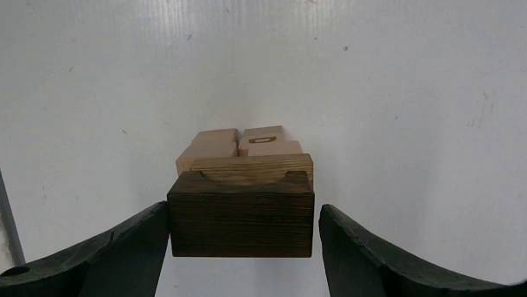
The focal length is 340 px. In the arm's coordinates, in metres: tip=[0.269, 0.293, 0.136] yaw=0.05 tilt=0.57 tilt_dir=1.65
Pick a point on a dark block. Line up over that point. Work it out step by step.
Dark block: at (242, 227)
Where the gripper would land: (243, 210)
Gap right in the image ~ 0.000 m
Gap up in the image ~ -0.002 m
Image right, in the arm's axes = (cos(yaw), sin(yaw)) = (cos(0.05), sin(0.05)) = (0.999, 0.050)
Image up, in the arm's axes = (-sin(yaw), cos(yaw)) = (-0.050, 0.999)
Move = gap right * image right + gap up * image up = 0.000 * (0.999, 0.050) + (-0.002) * (-0.050, 0.999) = (0.000, -0.002) m
Goal = tip + move = (0.269, 0.293) + (0.000, -0.002) = (0.269, 0.291) m
Distance to move = sqrt(0.000**2 + (-0.002)**2) = 0.002 m
Lined up before the move (within 0.02 m)? 0.002 < 0.02, so yes
